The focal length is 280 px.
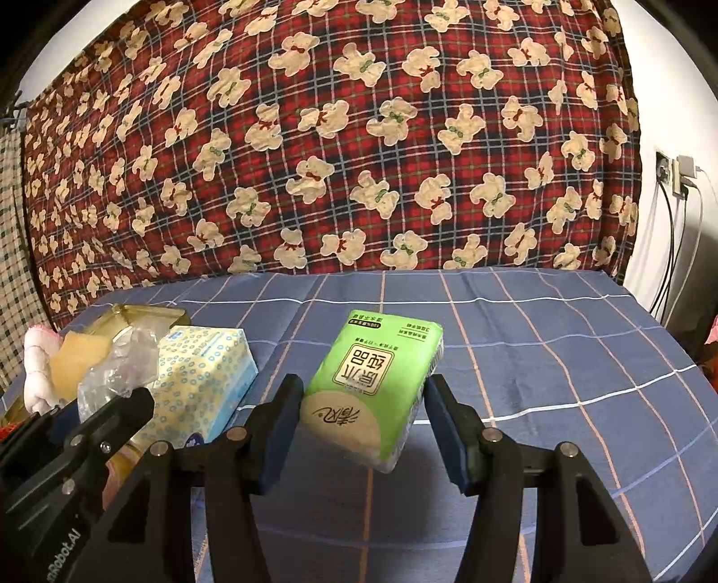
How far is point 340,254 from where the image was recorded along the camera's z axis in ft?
1.461

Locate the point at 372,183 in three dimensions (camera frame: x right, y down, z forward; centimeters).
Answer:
(1.5, -18.7, 38.2)

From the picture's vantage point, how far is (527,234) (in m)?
0.392

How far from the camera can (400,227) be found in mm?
415

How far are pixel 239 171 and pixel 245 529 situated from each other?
440 mm

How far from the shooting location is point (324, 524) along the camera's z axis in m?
0.123

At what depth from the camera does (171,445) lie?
6.4cm

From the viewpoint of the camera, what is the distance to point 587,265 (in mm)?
409

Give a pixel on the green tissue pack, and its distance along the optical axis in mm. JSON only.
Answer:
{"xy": [375, 390], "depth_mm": 108}

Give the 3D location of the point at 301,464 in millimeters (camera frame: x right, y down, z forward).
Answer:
(-40, 104, 160)

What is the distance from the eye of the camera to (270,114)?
310 millimetres

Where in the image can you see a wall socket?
(673, 175)

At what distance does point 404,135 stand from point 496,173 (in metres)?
0.152

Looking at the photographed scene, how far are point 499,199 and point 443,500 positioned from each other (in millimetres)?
410

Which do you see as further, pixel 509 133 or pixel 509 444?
pixel 509 133

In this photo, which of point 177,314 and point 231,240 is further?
point 231,240

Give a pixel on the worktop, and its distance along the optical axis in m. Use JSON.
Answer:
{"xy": [561, 359], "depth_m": 0.222}

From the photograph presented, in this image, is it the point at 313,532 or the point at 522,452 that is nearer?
the point at 522,452

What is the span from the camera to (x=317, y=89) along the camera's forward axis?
0.967 ft

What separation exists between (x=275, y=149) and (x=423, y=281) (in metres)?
0.296
